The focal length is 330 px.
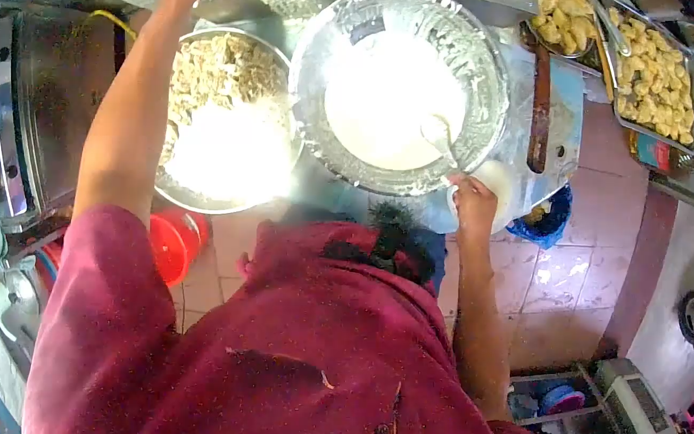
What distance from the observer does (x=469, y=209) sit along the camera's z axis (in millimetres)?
462

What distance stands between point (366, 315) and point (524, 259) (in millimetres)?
1448

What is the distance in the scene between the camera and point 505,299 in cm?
145.7

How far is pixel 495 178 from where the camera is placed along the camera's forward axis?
657mm

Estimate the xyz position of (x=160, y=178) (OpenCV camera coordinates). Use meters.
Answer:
(-0.410, -0.095, 0.641)

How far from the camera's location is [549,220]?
118.5 centimetres

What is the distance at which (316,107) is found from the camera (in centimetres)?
56.3

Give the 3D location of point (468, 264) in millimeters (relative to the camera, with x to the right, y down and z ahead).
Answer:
(181, 66, 456)

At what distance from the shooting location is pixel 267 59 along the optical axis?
1.895 feet

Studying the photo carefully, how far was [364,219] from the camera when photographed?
27.30 inches

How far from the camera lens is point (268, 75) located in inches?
22.81

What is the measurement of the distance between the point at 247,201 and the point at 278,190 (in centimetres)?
8.0

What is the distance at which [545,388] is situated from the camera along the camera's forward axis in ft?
5.12

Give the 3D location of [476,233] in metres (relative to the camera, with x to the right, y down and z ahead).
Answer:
(0.189, 0.020, 0.450)
